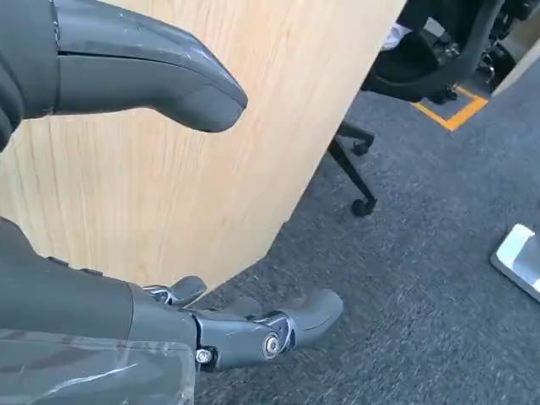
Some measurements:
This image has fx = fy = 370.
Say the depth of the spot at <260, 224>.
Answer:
76.8 cm
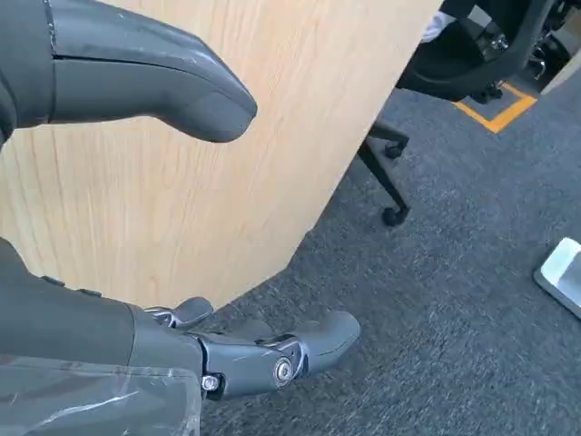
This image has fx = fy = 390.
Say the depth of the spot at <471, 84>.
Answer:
86.3 cm
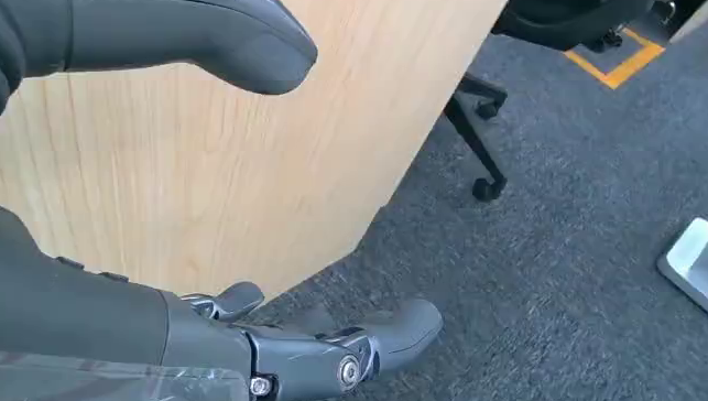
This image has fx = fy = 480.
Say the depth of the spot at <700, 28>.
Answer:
244.0 cm
